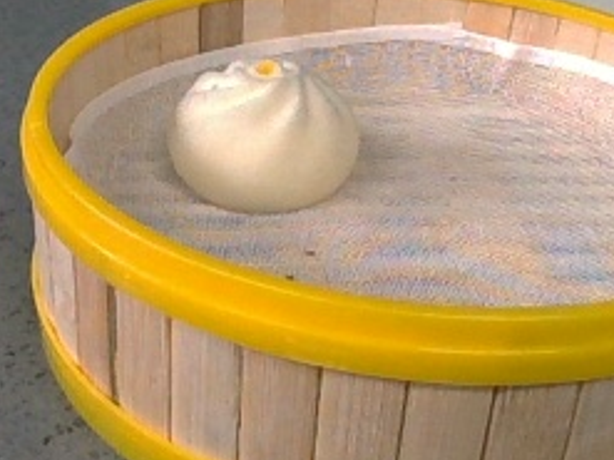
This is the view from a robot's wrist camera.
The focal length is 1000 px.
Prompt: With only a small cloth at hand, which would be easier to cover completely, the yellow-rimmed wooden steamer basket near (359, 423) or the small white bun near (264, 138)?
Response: The small white bun

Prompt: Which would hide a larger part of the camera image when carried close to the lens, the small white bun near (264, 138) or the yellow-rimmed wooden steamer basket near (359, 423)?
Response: The yellow-rimmed wooden steamer basket

